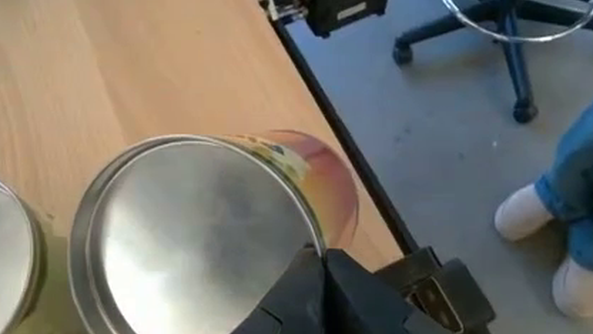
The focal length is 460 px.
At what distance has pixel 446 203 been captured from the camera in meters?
1.287

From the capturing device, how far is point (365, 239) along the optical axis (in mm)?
231

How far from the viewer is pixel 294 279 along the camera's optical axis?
86 mm

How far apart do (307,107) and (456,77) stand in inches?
51.99

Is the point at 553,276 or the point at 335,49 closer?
the point at 553,276

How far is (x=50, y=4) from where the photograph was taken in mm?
304

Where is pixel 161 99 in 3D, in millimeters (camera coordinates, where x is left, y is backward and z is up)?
(80, -270, 40)

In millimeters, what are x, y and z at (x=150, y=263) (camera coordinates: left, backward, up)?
(42, -131, -28)

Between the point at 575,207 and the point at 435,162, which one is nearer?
the point at 575,207

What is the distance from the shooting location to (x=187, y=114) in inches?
10.44

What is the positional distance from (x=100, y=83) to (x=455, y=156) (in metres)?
1.219

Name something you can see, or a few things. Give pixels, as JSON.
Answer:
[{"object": "orange-red label", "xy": [331, 189]}]

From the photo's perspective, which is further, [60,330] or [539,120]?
[539,120]

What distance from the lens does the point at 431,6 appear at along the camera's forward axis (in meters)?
1.584

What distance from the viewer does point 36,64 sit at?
28.3 centimetres

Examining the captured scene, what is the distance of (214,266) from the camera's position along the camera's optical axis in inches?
5.07

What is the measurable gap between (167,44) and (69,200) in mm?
112
